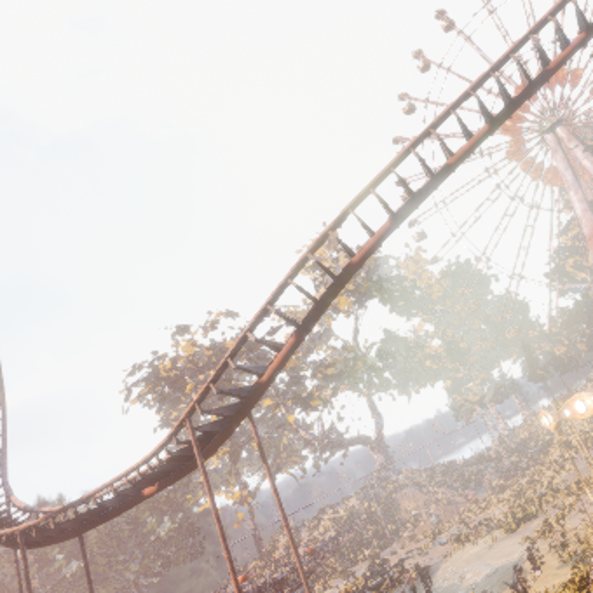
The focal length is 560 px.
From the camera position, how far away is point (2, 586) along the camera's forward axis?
72824 mm

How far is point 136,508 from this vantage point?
3301 inches

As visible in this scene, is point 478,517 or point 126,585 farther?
point 126,585

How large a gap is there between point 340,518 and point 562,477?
25.4 m

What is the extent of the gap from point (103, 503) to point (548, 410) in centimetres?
1617

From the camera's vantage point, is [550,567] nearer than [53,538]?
Yes

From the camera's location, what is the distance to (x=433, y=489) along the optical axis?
58.1 m

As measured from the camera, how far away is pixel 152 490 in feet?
75.6

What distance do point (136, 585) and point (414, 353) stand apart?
2024 inches

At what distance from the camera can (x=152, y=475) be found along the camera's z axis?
2220 centimetres

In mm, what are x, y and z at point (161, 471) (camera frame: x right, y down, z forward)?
(-4458, 5937, 22441)

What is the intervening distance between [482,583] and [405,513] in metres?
33.0

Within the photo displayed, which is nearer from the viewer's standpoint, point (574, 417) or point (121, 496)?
point (574, 417)

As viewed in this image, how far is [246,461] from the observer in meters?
82.8

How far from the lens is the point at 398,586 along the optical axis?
32801 millimetres

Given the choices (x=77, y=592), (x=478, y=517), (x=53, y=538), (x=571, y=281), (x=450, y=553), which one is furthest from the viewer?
(x=77, y=592)

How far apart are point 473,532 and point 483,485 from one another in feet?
58.5

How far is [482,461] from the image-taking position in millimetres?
65949

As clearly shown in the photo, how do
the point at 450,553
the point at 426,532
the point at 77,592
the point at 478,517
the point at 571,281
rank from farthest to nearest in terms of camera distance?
1. the point at 77,592
2. the point at 571,281
3. the point at 426,532
4. the point at 478,517
5. the point at 450,553

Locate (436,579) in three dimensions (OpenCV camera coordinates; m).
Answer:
(7.61, 14.18, 30.62)

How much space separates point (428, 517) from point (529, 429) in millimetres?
35173

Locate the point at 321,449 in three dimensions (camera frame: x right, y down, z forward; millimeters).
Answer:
(3937, 17331, 70684)

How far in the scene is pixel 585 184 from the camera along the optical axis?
172ft
